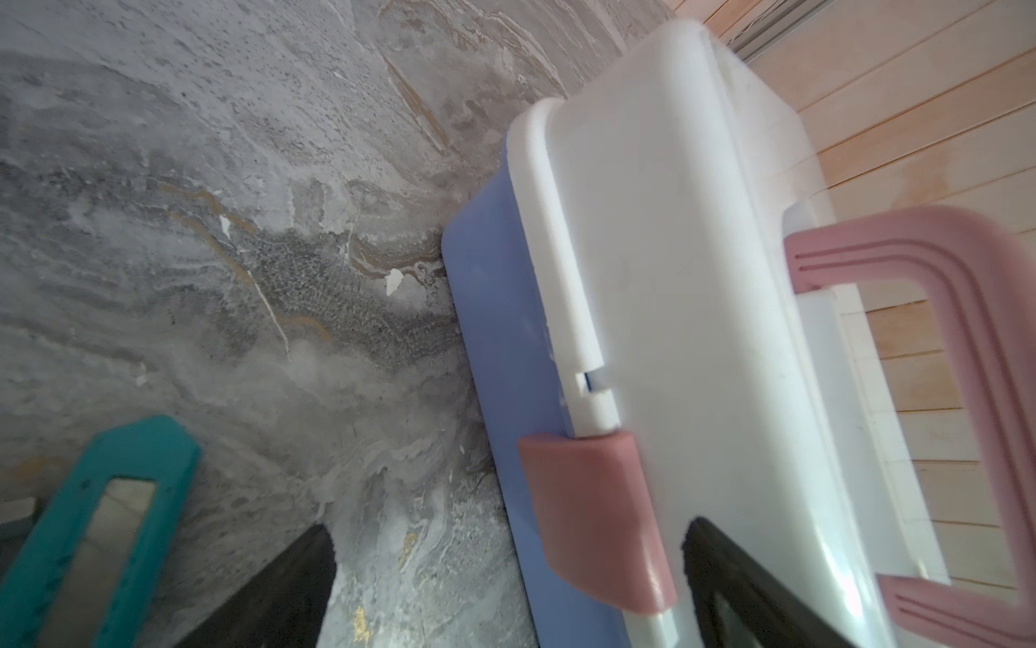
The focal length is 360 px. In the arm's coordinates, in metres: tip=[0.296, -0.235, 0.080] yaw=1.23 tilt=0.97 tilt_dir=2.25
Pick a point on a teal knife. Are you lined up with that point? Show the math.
Teal knife: pixel (96, 533)
Where the gripper would land if lowered straight down: (399, 514)
Gap right in the image ≈ -0.085 m
Gap up in the image ≈ 0.003 m
Image right, in the arm's axes = (cos(yaw), sin(yaw)) = (cos(1.23), sin(1.23)) = (0.334, 0.942)
Image up, in the arm's axes = (-sin(yaw), cos(yaw)) = (-0.942, 0.334)
Move = gap right * image right + gap up * image up = -0.085 * (0.334, 0.942) + 0.003 * (-0.942, 0.334) = (-0.031, -0.079) m
Target = tip + move = (0.296, -0.235) + (-0.031, -0.079) = (0.265, -0.314) m
Distance to move = sqrt((-0.031)^2 + (-0.079)^2) = 0.085 m
Lined up (within 0.02 m)? 0.085 >= 0.02, so no
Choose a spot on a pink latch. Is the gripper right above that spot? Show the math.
Pink latch: pixel (594, 516)
Where the gripper would land if lowered straight down: (399, 514)
Gap right in the image ≈ 0.036 m
Gap up in the image ≈ 0.002 m
Image right, in the arm's axes = (cos(yaw), sin(yaw)) = (cos(1.23), sin(1.23)) = (0.334, 0.942)
Image up, in the arm's axes = (-sin(yaw), cos(yaw)) = (-0.942, 0.334)
Move = gap right * image right + gap up * image up = 0.036 * (0.334, 0.942) + 0.002 * (-0.942, 0.334) = (0.010, 0.035) m
Target = tip + move = (0.296, -0.235) + (0.010, 0.035) = (0.306, -0.200) m
Distance to move = sqrt(0.010^2 + 0.035^2) = 0.036 m
Lined up (within 0.02 m)? 0.036 >= 0.02, so no
